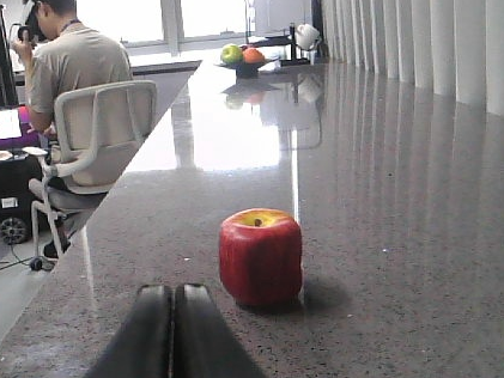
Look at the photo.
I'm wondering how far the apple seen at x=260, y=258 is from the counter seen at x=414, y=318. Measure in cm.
11 cm.
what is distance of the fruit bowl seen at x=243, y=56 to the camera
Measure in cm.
230 cm.
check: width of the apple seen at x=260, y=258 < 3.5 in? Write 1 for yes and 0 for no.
1
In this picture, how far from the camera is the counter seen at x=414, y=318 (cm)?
41 cm.
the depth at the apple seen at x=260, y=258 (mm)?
420 mm.
